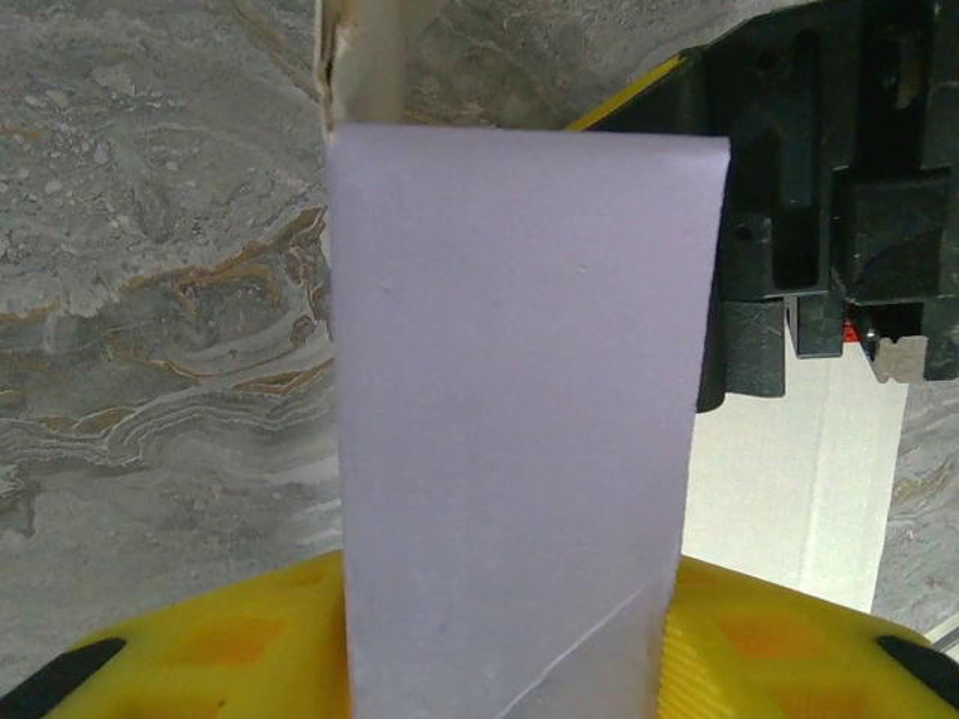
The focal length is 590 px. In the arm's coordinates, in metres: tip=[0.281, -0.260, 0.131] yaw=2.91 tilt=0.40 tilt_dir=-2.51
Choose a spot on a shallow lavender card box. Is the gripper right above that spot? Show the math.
Shallow lavender card box: at (525, 273)
Going straight down, the gripper lands at: (495, 581)
Error right in the image ≈ -0.004 m
Error up in the image ≈ 0.048 m
Image right, in the arm's axes = (cos(yaw), sin(yaw)) = (cos(2.91), sin(2.91)) = (-0.973, 0.230)
Image up, in the arm's axes = (-sin(yaw), cos(yaw)) = (-0.230, -0.973)
Move = error right × image right + error up × image up = -0.004 × (-0.973, 0.230) + 0.048 × (-0.230, -0.973) = (-0.007, -0.048) m
Goal = tip + move = (0.281, -0.260) + (-0.007, -0.048) = (0.274, -0.308) m
Length of the move = √((-0.007)² + (-0.048)²) = 0.049 m
Lined up (within 0.02 m)? 0.049 ≥ 0.02, so no
